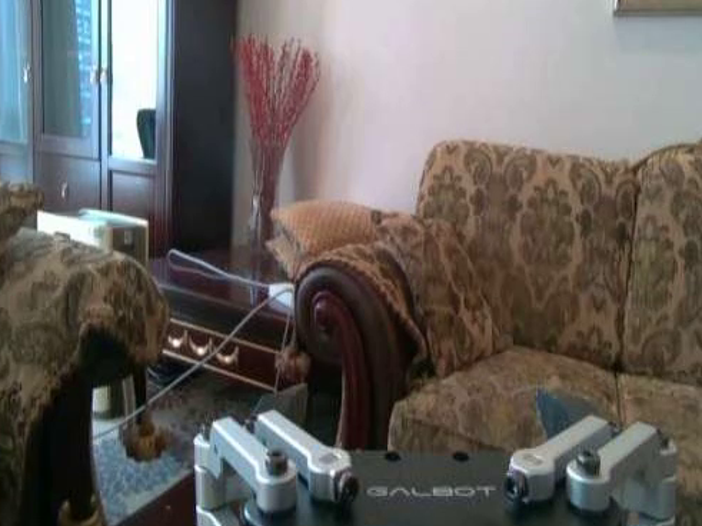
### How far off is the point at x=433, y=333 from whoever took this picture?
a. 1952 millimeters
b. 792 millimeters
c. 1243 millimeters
c

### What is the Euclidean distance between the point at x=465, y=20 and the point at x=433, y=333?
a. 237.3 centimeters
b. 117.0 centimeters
b

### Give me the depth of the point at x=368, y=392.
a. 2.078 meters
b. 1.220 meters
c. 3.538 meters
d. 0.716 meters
b

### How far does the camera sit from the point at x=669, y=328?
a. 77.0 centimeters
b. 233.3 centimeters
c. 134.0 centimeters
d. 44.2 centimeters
c

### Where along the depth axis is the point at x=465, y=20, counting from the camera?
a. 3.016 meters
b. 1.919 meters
b

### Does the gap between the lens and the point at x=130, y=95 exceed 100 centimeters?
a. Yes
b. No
a

